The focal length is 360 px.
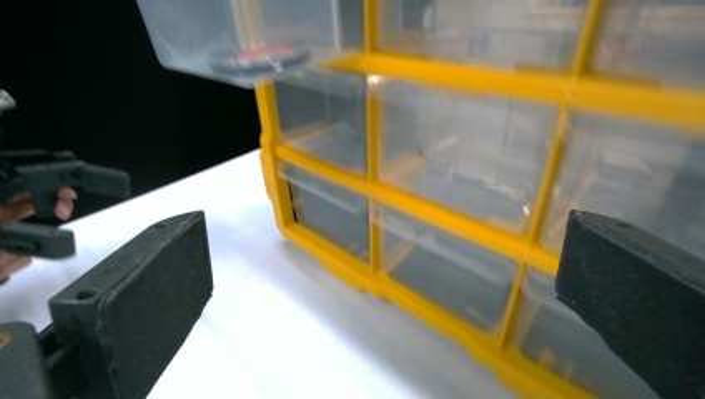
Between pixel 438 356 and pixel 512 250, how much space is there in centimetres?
11.8

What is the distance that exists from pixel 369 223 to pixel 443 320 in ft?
0.312

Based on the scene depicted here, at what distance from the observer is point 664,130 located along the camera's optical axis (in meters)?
0.152

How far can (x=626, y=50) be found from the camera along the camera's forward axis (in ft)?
0.503

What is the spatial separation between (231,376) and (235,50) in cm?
23.4

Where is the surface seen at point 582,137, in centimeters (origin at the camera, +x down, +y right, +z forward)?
(-3.0, 11.1, 17.2)

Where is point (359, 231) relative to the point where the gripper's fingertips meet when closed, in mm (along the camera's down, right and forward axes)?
(23, -2, 215)

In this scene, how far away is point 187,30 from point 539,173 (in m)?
0.215

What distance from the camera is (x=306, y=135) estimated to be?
321 millimetres

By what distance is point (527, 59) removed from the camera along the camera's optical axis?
17.9 centimetres

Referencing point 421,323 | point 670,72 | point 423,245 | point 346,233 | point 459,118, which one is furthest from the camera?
point 346,233

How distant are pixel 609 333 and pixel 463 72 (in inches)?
6.02

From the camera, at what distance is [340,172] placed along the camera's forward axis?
300 mm

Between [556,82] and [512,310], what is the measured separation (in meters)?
0.145

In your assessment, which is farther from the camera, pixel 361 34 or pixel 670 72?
pixel 361 34

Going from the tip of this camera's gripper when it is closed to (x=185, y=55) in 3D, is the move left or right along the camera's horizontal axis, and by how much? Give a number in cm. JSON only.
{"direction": "left", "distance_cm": 11.2}

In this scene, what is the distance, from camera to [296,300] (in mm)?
340

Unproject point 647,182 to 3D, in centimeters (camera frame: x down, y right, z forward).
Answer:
(-0.8, 13.4, 16.2)

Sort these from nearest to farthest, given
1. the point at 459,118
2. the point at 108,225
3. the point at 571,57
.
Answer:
the point at 571,57 < the point at 459,118 < the point at 108,225

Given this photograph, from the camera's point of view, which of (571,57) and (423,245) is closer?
(571,57)

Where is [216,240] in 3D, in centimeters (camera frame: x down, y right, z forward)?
(4.9, -15.9, 42.7)

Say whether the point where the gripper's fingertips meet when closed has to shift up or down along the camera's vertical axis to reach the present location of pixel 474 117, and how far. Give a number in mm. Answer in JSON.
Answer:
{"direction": "up", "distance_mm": 53}

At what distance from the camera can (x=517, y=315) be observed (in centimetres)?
23.9

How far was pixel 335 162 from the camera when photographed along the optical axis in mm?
307

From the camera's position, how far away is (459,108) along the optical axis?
21.0 cm

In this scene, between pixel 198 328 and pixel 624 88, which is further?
pixel 198 328

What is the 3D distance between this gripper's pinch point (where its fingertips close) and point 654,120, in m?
0.127
